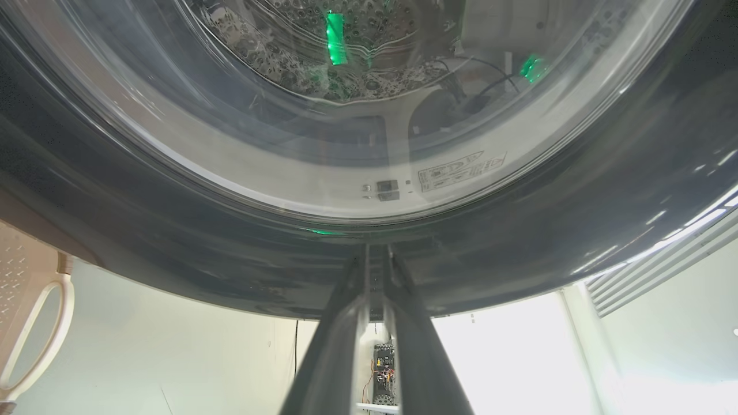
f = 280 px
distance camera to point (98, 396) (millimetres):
392
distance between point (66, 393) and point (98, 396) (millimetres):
50
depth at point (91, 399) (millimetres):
380
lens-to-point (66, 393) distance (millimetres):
351
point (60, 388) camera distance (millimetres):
348
